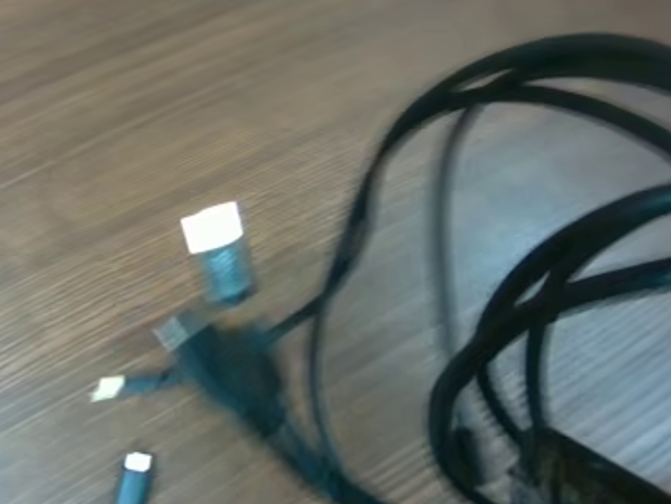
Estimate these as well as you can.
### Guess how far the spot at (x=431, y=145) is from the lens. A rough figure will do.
It's roughly 16 inches from the lens.

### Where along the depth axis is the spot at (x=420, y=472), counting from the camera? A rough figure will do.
Looks like 14 inches.

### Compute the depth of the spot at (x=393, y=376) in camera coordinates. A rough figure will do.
14 inches or so.

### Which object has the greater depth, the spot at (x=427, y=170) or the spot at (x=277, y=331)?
The farther one is the spot at (x=427, y=170).

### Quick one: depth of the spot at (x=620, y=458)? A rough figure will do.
Roughly 15 inches from the viewpoint.

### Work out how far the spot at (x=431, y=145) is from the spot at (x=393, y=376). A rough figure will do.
Around 6 inches, point to point.

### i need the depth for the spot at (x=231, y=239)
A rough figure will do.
Estimated at 14 inches.

